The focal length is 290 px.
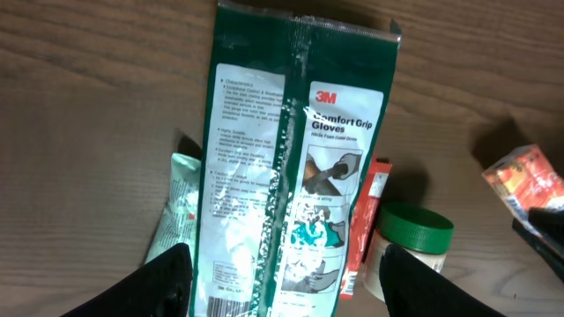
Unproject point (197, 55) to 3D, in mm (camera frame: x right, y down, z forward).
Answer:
(-70, -84, 232)

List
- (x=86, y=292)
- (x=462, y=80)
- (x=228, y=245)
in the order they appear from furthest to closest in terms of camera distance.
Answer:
(x=462, y=80) > (x=86, y=292) > (x=228, y=245)

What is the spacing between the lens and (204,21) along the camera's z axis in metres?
0.23

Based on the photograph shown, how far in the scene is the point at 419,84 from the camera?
0.909 ft

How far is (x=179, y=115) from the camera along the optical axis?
0.789 feet

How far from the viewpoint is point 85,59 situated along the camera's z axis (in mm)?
217

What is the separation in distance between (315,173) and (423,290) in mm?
157

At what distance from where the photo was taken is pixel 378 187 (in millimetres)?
285

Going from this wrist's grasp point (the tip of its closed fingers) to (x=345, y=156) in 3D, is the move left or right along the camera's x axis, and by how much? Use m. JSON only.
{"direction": "right", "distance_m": 0.050}

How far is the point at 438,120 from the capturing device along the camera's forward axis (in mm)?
291

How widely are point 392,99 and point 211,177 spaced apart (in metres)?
0.18

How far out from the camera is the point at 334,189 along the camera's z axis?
230 millimetres

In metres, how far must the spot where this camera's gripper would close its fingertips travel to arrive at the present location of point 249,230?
0.14

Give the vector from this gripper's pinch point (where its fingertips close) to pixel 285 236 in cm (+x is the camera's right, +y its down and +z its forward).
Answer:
(0.2, 3.0, 14.1)

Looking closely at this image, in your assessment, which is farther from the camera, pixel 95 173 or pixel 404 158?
pixel 404 158

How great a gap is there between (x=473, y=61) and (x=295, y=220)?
237mm

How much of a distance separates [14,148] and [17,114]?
28 millimetres

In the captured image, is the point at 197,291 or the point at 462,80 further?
the point at 462,80

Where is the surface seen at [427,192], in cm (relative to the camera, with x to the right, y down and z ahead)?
(15.6, 3.7, 31.0)

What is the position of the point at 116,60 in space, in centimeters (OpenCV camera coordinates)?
(-13.0, -7.7, 22.1)

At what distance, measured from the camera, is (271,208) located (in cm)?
22.8

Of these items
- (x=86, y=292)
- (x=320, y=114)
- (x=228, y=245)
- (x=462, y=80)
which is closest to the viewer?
(x=320, y=114)

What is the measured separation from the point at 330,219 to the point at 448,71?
0.19 meters

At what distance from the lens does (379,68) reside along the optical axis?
8.67 inches

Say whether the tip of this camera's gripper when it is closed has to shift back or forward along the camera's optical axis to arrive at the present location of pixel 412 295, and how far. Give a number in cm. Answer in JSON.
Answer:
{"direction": "back", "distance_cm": 2.2}

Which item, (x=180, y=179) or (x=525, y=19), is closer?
(x=180, y=179)

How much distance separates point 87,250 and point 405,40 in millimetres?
346
